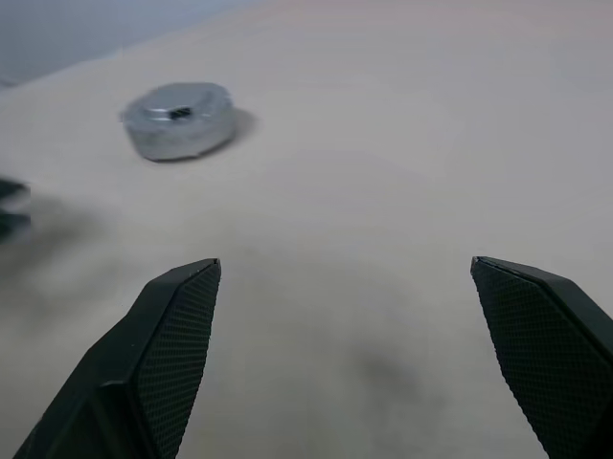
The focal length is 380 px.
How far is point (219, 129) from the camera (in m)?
0.287
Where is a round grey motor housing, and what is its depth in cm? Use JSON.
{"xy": [182, 120], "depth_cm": 27.7}
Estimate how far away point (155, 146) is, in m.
0.278
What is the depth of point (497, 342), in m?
0.089
